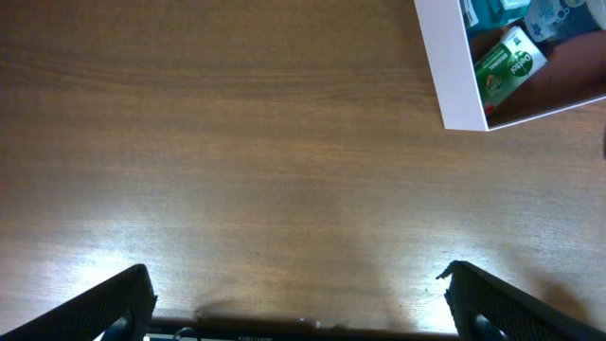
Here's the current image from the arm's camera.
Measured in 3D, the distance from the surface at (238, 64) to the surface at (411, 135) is 23.1cm.
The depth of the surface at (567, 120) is 37.3cm.
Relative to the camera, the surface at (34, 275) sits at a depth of 42.8cm.
